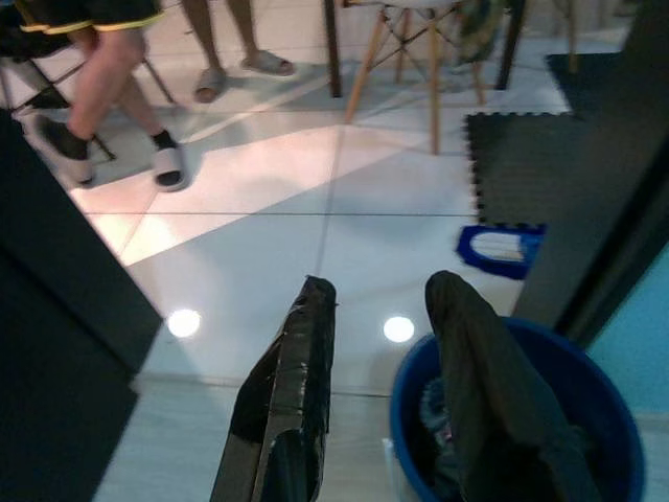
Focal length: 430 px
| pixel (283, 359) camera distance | 2.8 inches |
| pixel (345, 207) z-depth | 46.3 inches |
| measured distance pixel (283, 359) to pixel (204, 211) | 47.3 inches |
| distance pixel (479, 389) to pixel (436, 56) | 50.3 inches |
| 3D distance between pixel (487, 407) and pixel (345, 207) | 44.0 inches |
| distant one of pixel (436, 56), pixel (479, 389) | pixel (436, 56) |
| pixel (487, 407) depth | 2.7 inches |
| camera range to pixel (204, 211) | 47.4 inches |
